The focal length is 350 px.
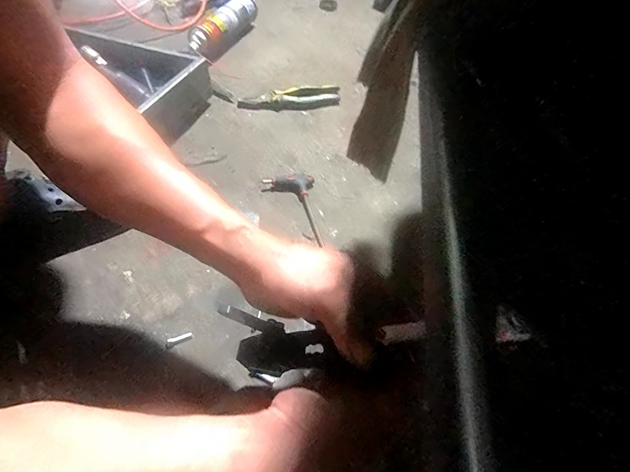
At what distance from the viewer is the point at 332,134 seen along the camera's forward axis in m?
0.654

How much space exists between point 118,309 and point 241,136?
367 millimetres

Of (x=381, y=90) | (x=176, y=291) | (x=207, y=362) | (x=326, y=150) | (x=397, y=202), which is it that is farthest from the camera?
(x=326, y=150)

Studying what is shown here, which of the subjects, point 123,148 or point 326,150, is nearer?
point 123,148

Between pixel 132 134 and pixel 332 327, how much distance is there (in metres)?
0.209

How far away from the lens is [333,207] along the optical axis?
53.4 cm

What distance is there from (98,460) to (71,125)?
0.222 meters

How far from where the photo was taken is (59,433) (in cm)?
18.4

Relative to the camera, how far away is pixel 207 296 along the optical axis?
42.0 centimetres

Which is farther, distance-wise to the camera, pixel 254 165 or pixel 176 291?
pixel 254 165

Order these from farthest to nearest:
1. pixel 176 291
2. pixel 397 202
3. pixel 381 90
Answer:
pixel 397 202
pixel 176 291
pixel 381 90

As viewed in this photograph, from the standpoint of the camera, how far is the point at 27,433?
6.96 inches

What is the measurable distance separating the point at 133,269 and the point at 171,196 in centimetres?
21.7

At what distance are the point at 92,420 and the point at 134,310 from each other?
21.7cm

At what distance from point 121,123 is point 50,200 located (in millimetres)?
229

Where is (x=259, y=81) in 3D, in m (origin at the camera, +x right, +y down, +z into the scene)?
(-0.116, -0.320, 0.726)

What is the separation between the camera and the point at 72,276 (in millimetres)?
414

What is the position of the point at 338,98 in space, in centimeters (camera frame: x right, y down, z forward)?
(4.4, -26.9, 70.0)

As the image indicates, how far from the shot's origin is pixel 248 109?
66.6cm

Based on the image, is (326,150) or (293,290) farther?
(326,150)

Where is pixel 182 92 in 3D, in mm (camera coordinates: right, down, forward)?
(-252, -274, 655)

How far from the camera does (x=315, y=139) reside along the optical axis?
2.084 feet

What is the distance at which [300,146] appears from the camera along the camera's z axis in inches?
24.39
